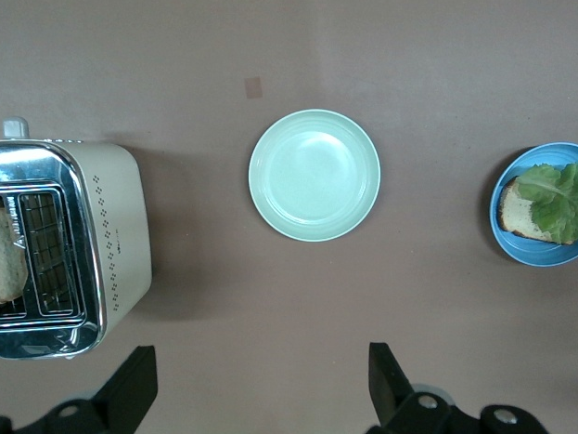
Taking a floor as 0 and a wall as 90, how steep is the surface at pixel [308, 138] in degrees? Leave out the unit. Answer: 7
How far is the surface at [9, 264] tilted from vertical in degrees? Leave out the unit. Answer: 66
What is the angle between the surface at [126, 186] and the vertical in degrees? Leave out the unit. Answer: 0
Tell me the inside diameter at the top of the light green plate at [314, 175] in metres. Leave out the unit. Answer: 0.19
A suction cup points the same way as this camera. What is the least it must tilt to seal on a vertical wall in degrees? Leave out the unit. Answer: 79
